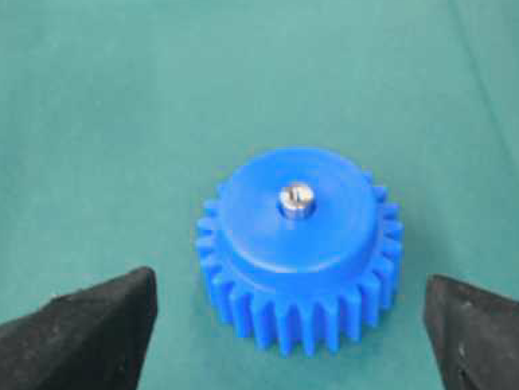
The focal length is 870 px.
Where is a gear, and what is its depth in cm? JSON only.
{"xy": [299, 244], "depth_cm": 31.2}
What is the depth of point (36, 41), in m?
0.444
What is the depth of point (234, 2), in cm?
45.4
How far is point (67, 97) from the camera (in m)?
0.421
